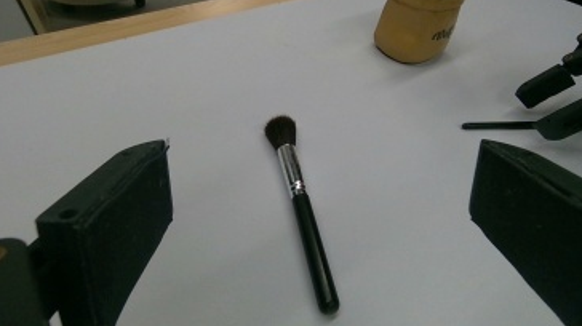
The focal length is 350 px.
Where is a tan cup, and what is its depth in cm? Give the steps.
Location: (414, 27)
Endpoints: (387, 2), (453, 26)
Span in pixels = sqrt((453 - 387)^2 + (26 - 2)^2) = 70 px
Actual span: about 7.1 cm
Distance = focal length * actual span / span in pixels = 350 * 7.1 / 70 = 35.5 cm
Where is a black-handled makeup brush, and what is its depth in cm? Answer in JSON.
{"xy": [280, 127], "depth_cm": 27.3}
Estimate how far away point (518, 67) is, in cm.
37.6
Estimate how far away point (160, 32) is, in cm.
40.0
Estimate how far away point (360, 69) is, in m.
0.361
